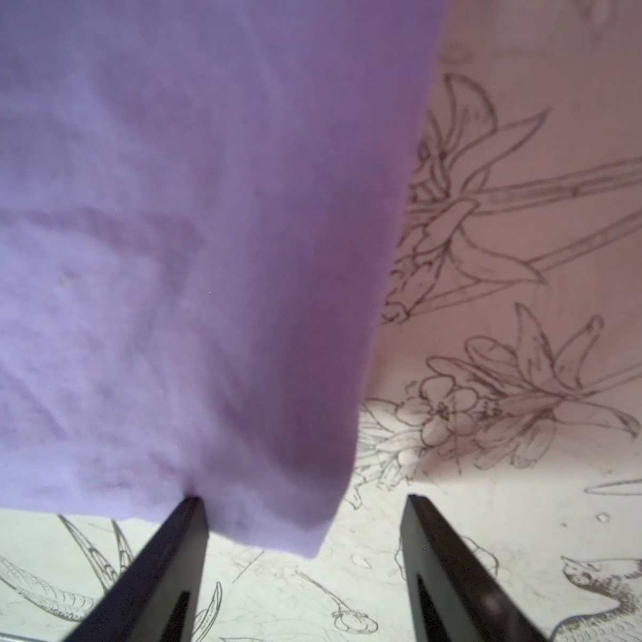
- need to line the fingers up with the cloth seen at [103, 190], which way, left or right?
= left
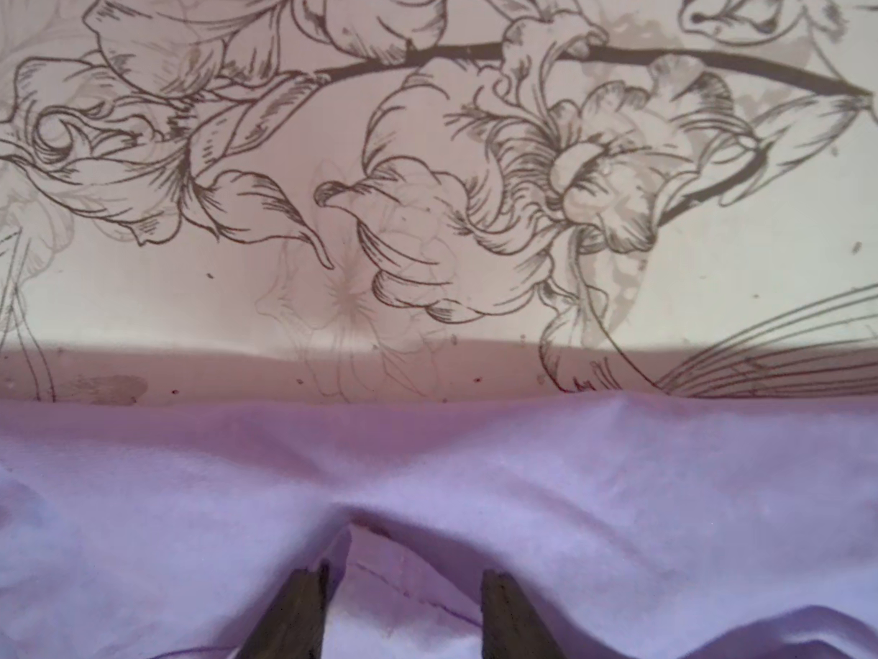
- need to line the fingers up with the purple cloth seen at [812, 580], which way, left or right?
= right
